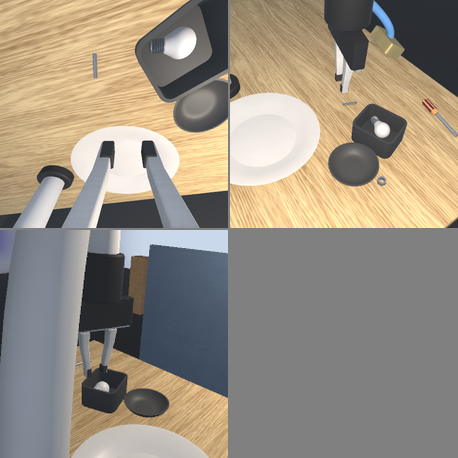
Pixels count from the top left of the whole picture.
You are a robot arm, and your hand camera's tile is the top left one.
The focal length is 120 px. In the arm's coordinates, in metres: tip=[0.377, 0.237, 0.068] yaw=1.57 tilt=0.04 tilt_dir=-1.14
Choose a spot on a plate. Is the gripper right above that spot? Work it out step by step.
Plate: at (125, 157)
Spot straight below the gripper: (129, 94)
Offset right in the image ≈ -0.005 m
Offset up in the image ≈ -0.162 m
Image right, in the arm's axes = (cos(yaw), sin(yaw)) = (cos(1.57), sin(1.57)) = (0.001, 1.000)
Image up, in the arm's axes = (-sin(yaw), cos(yaw)) = (-1.000, 0.001)
Move = offset right × image right + offset up × image up = -0.005 × (0.001, 1.000) + (-0.162) × (-1.000, 0.001) = (0.162, -0.005) m
New position = tip + move = (0.377, 0.237) + (0.162, -0.005) = (0.539, 0.232) m
Length of the move = √(0.162² + (-0.005)²) = 0.162 m
Lined up (within 0.02 m)? 0.162 ≥ 0.02, so no
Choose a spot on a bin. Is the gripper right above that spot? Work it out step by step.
Bin: at (206, 55)
Spot straight below the gripper: (129, 94)
Offset right in the image ≈ 0.109 m
Offset up in the image ≈ 0.064 m
Image right, in the arm's axes = (cos(yaw), sin(yaw)) = (cos(1.57), sin(1.57)) = (0.001, 1.000)
Image up, in the arm's axes = (-sin(yaw), cos(yaw)) = (-1.000, 0.001)
Move = offset right × image right + offset up × image up = 0.109 × (0.001, 1.000) + 0.064 × (-1.000, 0.001) = (-0.064, 0.109) m
New position = tip + move = (0.377, 0.237) + (-0.064, 0.109) = (0.313, 0.346) m
Length of the move = √((-0.064)² + 0.109²) = 0.126 m
Lined up (within 0.02 m)? 0.126 ≥ 0.02, so no
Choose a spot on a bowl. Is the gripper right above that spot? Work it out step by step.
Bowl: at (206, 107)
Spot straight below the gripper: (129, 94)
Offset right in the image ≈ 0.140 m
Offset up in the image ≈ -0.019 m
Image right, in the arm's axes = (cos(yaw), sin(yaw)) = (cos(1.57), sin(1.57)) = (0.001, 1.000)
Image up, in the arm's axes = (-sin(yaw), cos(yaw)) = (-1.000, 0.001)
Move = offset right × image right + offset up × image up = 0.140 × (0.001, 1.000) + (-0.019) × (-1.000, 0.001) = (0.019, 0.140) m
New position = tip + move = (0.377, 0.237) + (0.019, 0.140) = (0.396, 0.377) m
Length of the move = √(0.019² + 0.140²) = 0.141 m
Lined up (within 0.02 m)? 0.141 ≥ 0.02, so no
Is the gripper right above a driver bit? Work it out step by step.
Driver bit: at (95, 65)
Spot straight below the gripper: (129, 94)
Offset right in the image ≈ -0.052 m
Offset up in the image ≈ 0.046 m
Image right, in the arm's axes = (cos(yaw), sin(yaw)) = (cos(1.57), sin(1.57)) = (0.001, 1.000)
Image up, in the arm's axes = (-sin(yaw), cos(yaw)) = (-1.000, 0.001)
Move = offset right × image right + offset up × image up = -0.052 × (0.001, 1.000) + 0.046 × (-1.000, 0.001) = (-0.046, -0.052) m
New position = tip + move = (0.377, 0.237) + (-0.046, -0.052) = (0.331, 0.185) m
Length of the move = √((-0.046)² + (-0.052)²) = 0.069 m
Lined up (within 0.02 m)? 0.069 ≥ 0.02, so no
